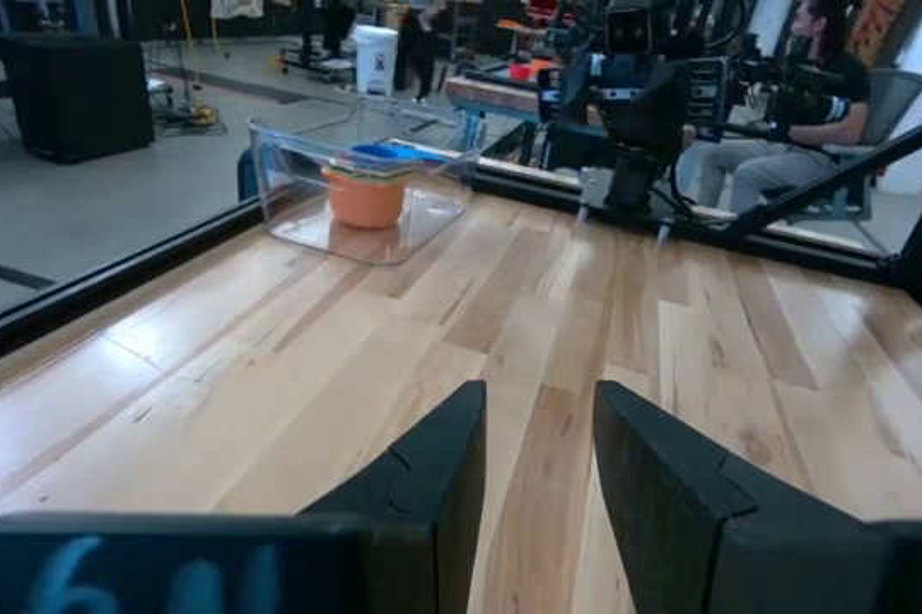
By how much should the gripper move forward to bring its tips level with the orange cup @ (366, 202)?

16.6 inches

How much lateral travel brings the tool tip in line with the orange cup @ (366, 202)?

5.3 inches left

